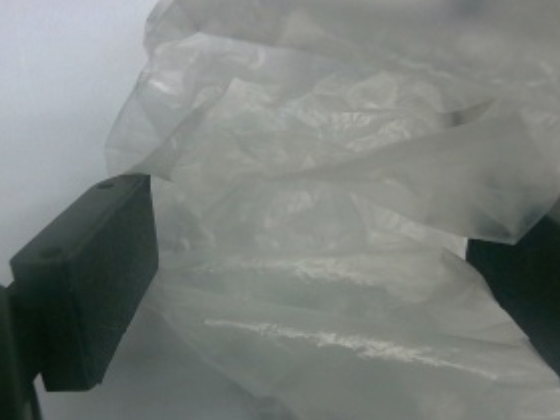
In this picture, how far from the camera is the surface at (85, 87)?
0.126 m.

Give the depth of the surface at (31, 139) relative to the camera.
0.118 m.

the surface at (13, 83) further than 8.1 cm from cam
Yes.

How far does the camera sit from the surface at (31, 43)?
0.128 m.

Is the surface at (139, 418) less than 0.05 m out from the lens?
No.

